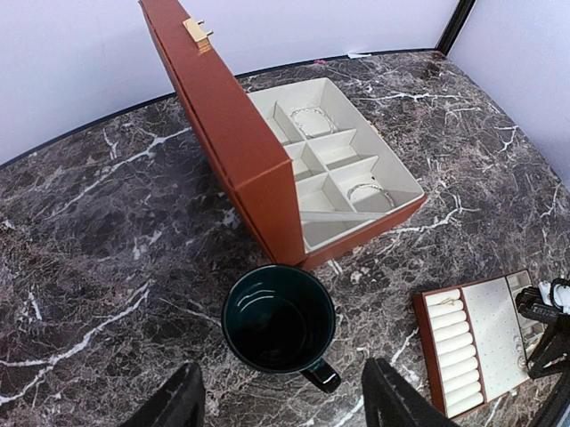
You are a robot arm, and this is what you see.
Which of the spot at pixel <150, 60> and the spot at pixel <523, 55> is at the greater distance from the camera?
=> The spot at pixel <523, 55>.
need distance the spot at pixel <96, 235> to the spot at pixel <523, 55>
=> 954 mm.
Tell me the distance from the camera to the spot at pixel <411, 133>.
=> 471 mm.
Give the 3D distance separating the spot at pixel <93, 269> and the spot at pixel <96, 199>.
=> 96 mm.
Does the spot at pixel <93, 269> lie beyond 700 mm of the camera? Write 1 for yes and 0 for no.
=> 0
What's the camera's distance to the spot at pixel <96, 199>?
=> 346 mm.
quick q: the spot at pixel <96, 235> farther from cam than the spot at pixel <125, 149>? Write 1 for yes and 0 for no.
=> 0
